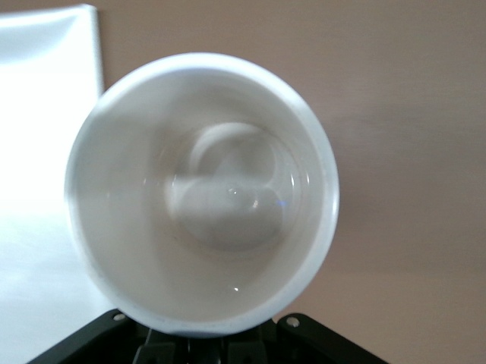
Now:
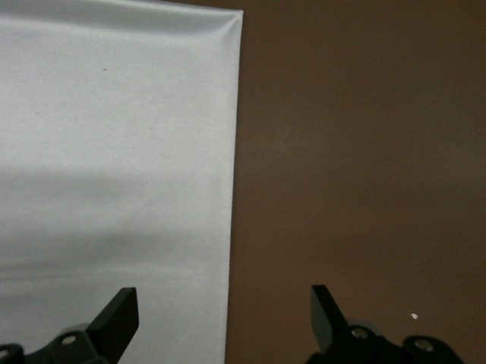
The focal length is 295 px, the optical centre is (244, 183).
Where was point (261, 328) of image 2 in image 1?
out of view
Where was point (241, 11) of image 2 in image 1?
[89, 4]
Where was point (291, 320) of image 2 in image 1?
out of view
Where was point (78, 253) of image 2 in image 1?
out of view
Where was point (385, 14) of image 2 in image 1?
out of view
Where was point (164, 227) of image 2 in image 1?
[36, 315]
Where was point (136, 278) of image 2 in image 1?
out of view
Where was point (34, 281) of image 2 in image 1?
out of view
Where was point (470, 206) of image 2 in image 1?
out of view
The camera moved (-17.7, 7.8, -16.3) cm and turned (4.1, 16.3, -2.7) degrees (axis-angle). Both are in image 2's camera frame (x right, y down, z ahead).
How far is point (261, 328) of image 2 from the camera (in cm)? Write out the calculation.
Match in image 1: out of view, so can't triangulate
Depth by eye ≈ 40.4 cm
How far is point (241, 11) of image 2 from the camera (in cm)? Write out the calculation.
Match in image 1: (89, 4)
Lens distortion: small
With the camera's turn undone = (89, 4) rotated by (-4.1, -16.3, 2.7) degrees = (-19, -13)
Disparity in x = -19 − 241 = -260 px
Pixels from centre = -19 − 244 = -263 px
Depth = (focal length × move right − pixels from centre × move ahead) / disparity = (295 × (-17.7) − (-263) × (-16.3)) / (-260) = (-5221.5 − 4286.9) / (-260) = -9508.4 / (-260) = 36.6 cm
